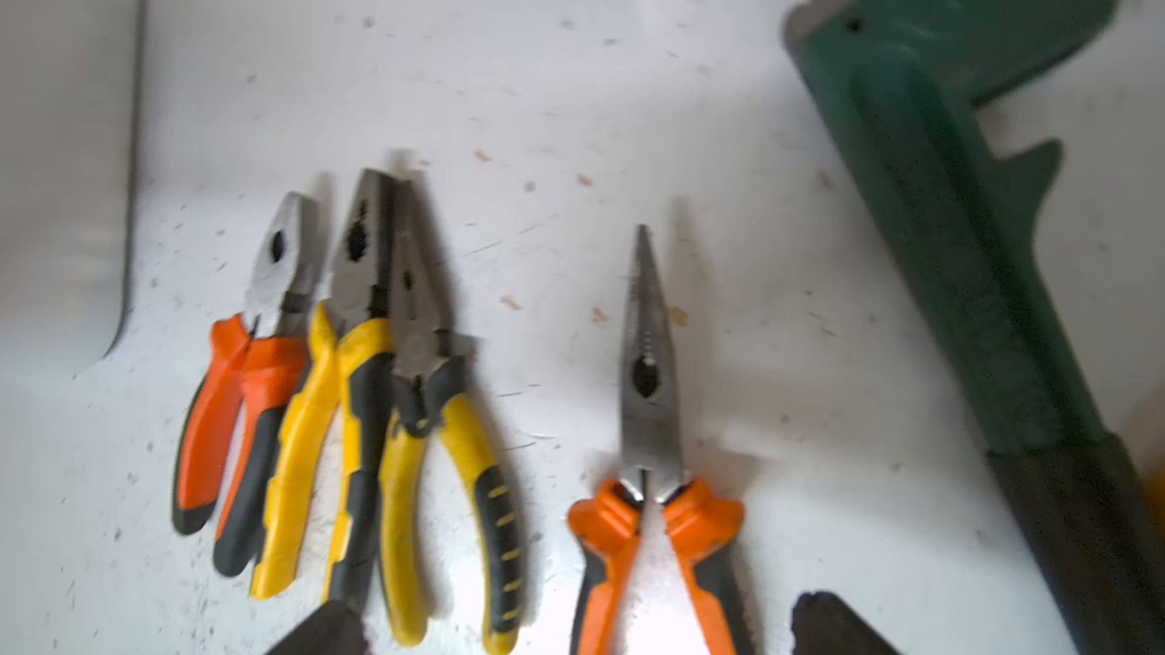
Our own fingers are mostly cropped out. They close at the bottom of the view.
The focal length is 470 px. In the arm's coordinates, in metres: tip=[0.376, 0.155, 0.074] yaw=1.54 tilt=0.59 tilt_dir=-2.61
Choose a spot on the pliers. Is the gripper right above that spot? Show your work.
Pliers: pixel (655, 481)
Spot straight below the gripper: (624, 551)
Offset right in the picture ≈ 0.008 m
Offset up in the picture ≈ 0.019 m
Picture right, in the arm's axes = (cos(yaw), sin(yaw)) = (cos(1.54), sin(1.54)) = (0.031, 1.000)
Picture up, in the arm's axes = (-sin(yaw), cos(yaw)) = (-1.000, 0.031)
Move = offset right × picture right + offset up × picture up = 0.008 × (0.031, 1.000) + 0.019 × (-1.000, 0.031) = (-0.019, 0.009) m
Target = tip + move = (0.376, 0.155) + (-0.019, 0.009) = (0.357, 0.164) m
Length of the move = √((-0.019)² + 0.009²) = 0.021 m
Lined up (within 0.02 m)? 0.021 ≥ 0.02, so no
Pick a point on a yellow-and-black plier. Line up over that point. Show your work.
Yellow-and-black plier: pixel (429, 366)
Spot straight below the gripper: (624, 551)
Offset right in the picture ≈ -0.074 m
Offset up in the picture ≈ 0.050 m
Picture right, in the arm's axes = (cos(yaw), sin(yaw)) = (cos(1.54), sin(1.54)) = (0.031, 1.000)
Picture up, in the arm's axes = (-sin(yaw), cos(yaw)) = (-1.000, 0.031)
Move = offset right × picture right + offset up × picture up = -0.074 × (0.031, 1.000) + 0.050 × (-1.000, 0.031) = (-0.052, -0.072) m
Target = tip + move = (0.376, 0.155) + (-0.052, -0.072) = (0.324, 0.083) m
Length of the move = √((-0.052)² + (-0.072)²) = 0.089 m
Lined up to begin with (within 0.02 m)? 0.089 ≥ 0.02, so no
